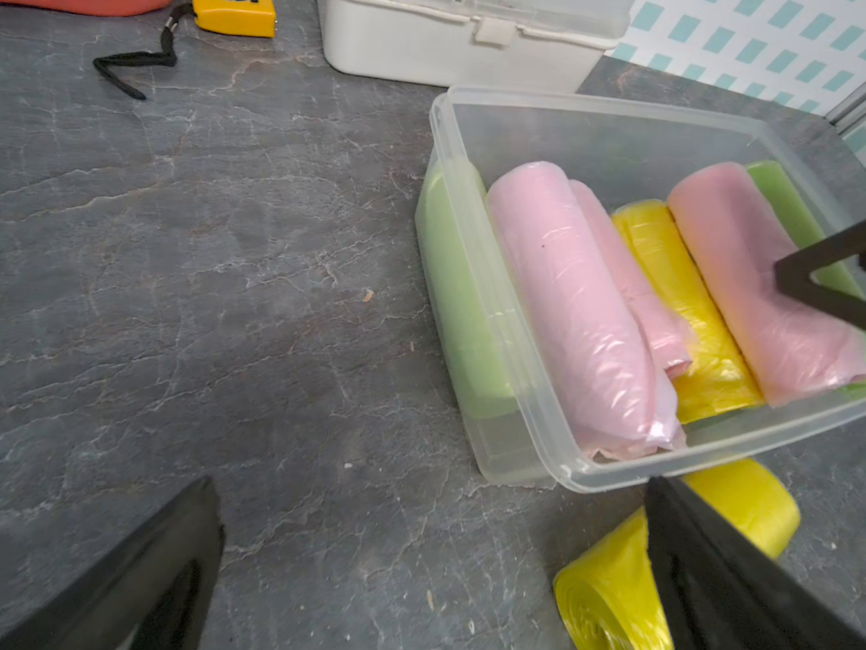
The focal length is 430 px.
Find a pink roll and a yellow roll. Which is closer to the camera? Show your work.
Pink roll: pixel (805, 356), depth: about 22.5 cm
Yellow roll: pixel (715, 388), depth: about 24.7 cm
Depths: 22.5 < 24.7
Answer: pink roll
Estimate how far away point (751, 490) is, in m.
0.225
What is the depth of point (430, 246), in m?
0.261
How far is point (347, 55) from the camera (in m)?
0.345
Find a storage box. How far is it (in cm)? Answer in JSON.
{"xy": [625, 147], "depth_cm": 31.6}
